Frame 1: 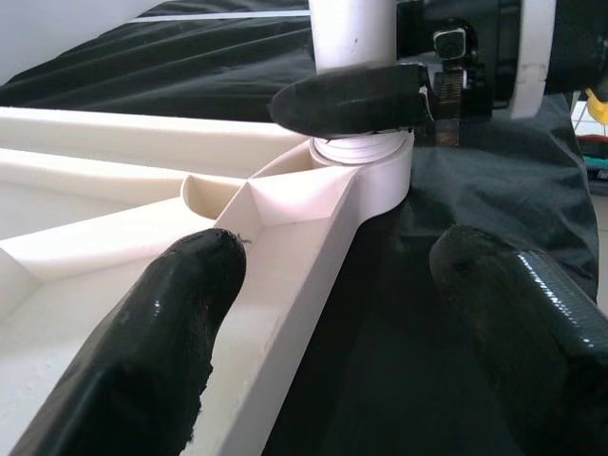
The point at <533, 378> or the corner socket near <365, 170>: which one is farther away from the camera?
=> The corner socket near <365, 170>
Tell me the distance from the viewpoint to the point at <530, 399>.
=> 6.6 centimetres
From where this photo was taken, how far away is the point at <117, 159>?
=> 26.7 centimetres
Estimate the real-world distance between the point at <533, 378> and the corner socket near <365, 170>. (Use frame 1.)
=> 13.5 centimetres
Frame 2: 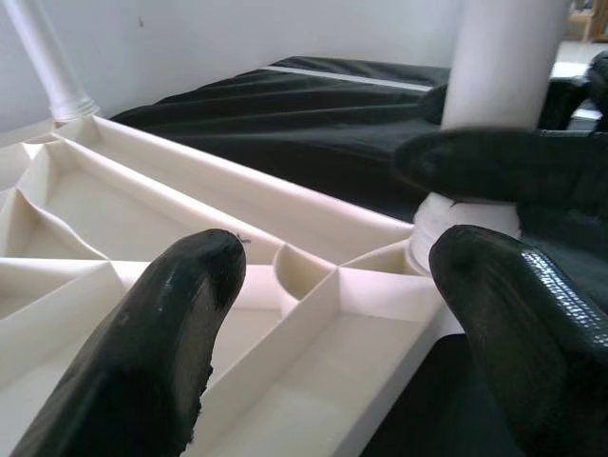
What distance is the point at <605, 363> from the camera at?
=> 5.4 centimetres
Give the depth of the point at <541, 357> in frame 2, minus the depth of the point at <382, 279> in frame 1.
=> -12.5 centimetres
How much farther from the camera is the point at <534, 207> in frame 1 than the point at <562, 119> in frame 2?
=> 3.8 centimetres
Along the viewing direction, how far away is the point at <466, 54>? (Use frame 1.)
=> 14.4 centimetres
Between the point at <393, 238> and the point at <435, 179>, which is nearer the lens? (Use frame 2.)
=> The point at <435, 179>
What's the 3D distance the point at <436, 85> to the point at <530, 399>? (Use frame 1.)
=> 12.3 centimetres
